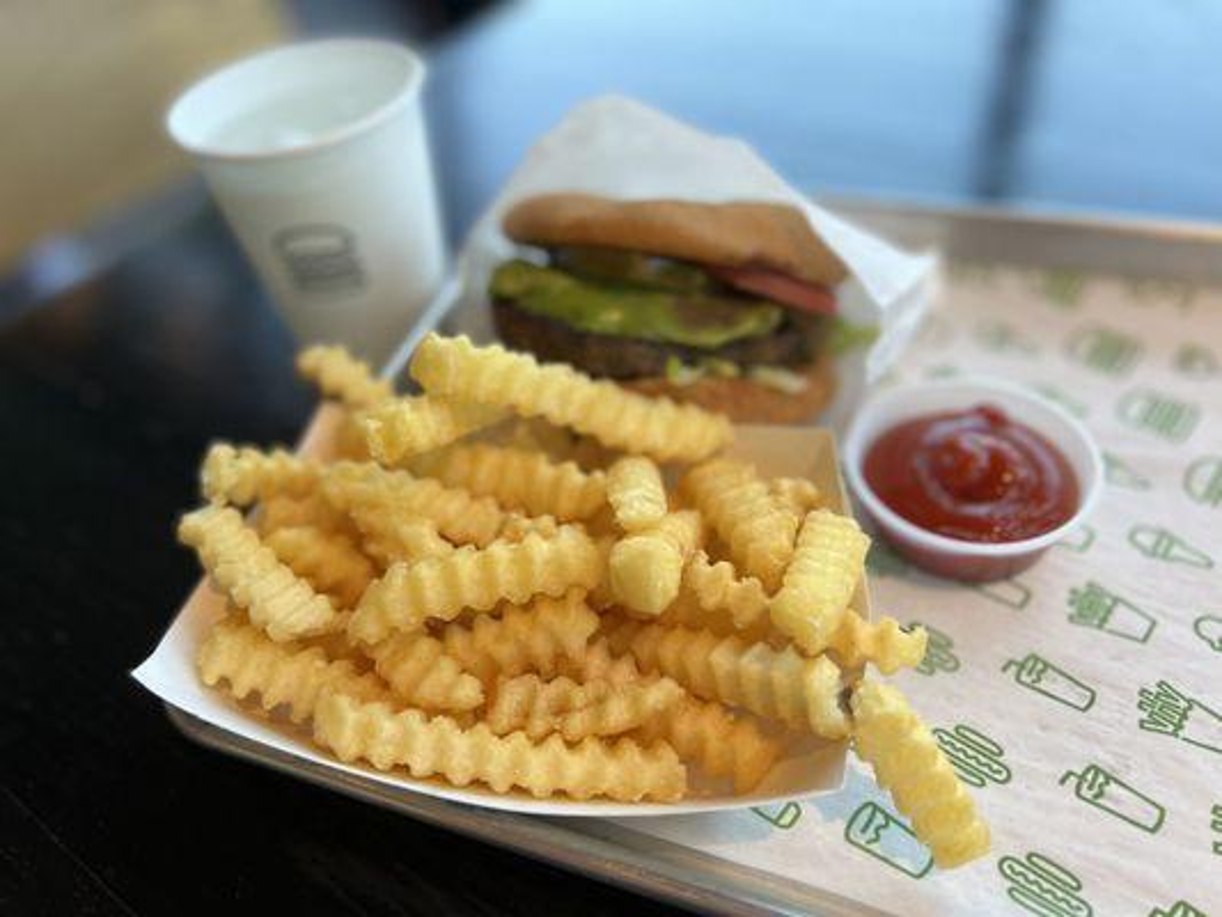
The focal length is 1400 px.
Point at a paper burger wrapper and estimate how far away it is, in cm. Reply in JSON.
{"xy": [700, 175], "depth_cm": 41.6}
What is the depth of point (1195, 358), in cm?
44.4
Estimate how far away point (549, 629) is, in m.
0.33
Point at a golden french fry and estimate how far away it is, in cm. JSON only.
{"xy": [494, 753], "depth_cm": 31.5}
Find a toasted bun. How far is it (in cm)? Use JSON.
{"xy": [679, 232], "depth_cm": 40.4}
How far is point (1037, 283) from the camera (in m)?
0.48
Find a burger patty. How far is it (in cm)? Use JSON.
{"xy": [645, 351], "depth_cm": 41.1}
